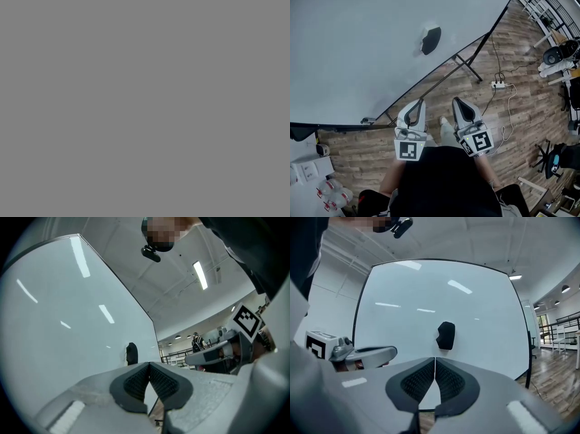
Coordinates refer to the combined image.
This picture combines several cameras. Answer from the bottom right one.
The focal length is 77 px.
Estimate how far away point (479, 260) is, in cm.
181.9
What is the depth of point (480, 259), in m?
1.776
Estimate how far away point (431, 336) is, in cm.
34.8
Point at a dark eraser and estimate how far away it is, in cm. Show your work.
Position in the image: (445, 336)
Endpoints: (443, 349), (448, 322)
Apparent span = sqrt((448 - 443)**2 + (349 - 322)**2) = 27 px
Real span ~ 11.9 cm
Depth = focal length * real span / apparent span = 77 * 11.9 / 27 = 33.9 cm
